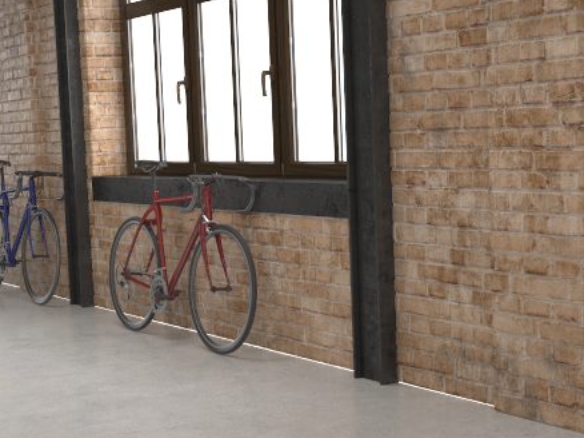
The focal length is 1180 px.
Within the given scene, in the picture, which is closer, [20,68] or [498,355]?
[498,355]

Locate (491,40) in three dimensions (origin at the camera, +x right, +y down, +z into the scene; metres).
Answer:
(0.79, -0.70, 4.72)

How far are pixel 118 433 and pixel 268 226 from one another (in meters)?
1.87

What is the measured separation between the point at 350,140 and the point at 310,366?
1187 millimetres

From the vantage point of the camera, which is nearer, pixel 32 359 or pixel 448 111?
pixel 448 111

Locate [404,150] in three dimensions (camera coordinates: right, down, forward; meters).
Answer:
(0.50, -0.31, 5.32)

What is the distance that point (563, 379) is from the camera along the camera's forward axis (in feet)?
14.9

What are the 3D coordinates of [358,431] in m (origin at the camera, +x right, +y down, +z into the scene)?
(0.26, 0.83, 4.61)

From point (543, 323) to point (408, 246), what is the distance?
2.98 ft

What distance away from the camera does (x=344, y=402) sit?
5109mm

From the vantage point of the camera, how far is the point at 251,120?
22.6 feet

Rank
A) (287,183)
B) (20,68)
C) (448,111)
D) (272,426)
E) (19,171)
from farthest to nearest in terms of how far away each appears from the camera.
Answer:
(20,68)
(19,171)
(287,183)
(448,111)
(272,426)

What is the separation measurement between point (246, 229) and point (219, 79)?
112 cm

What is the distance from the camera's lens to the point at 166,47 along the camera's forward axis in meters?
7.68

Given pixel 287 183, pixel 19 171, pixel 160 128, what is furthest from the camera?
pixel 19 171

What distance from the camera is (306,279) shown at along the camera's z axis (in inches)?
238

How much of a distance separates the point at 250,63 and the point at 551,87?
2700mm

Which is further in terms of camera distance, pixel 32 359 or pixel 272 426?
pixel 32 359

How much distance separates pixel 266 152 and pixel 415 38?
177cm

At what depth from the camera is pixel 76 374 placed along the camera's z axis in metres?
5.92

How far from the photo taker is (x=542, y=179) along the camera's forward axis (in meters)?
4.54

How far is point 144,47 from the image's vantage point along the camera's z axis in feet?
26.0

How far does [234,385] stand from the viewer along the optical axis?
5.54 meters
